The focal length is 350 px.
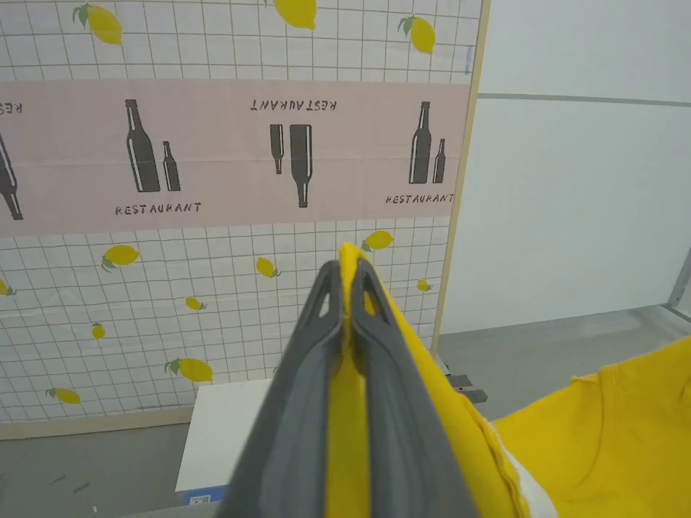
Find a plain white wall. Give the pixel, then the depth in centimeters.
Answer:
(595, 215), 119.6 centimeters

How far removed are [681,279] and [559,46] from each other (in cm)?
110.9

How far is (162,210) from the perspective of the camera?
71.5 cm

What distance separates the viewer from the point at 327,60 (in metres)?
0.66

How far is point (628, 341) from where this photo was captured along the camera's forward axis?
1385 mm

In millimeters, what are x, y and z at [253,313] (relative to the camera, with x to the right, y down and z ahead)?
(-233, 135, 880)

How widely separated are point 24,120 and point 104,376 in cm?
62.2

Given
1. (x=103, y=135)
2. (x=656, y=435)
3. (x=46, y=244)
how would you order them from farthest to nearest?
(x=46, y=244) > (x=103, y=135) > (x=656, y=435)

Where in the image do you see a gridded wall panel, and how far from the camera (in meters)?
(90,288), 0.755 meters

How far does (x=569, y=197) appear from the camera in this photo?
1.14 metres

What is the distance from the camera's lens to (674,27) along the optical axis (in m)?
0.96

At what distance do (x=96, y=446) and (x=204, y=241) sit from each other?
2.236 feet

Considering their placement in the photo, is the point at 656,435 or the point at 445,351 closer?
the point at 656,435

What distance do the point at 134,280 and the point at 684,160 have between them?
5.688 feet

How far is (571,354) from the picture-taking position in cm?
132.5

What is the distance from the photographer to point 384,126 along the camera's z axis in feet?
2.44

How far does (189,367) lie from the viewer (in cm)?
91.2

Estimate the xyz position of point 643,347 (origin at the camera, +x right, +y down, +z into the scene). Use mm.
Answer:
(1135, 337, 1346)

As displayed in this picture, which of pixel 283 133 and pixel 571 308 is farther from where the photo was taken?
pixel 571 308
